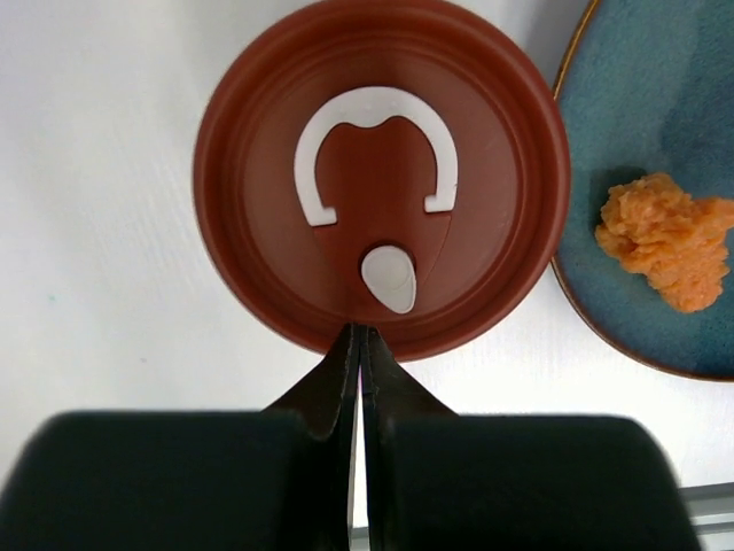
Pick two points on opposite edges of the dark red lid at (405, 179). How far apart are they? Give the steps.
Actual span: about 11.4 cm
Opposite edges: (194, 179), (569, 179)
Span in pixels = 569 - 194 = 375 px
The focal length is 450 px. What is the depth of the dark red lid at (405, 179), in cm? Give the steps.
Distance = focal length * actual span / span in pixels = 450 * 11.4 / 375 = 13.7 cm
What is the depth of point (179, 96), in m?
0.181
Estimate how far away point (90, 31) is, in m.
0.171
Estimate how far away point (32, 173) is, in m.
0.195
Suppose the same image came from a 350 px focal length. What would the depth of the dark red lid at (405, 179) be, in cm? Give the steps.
Distance = focal length * actual span / span in pixels = 350 * 11.4 / 375 = 10.6 cm
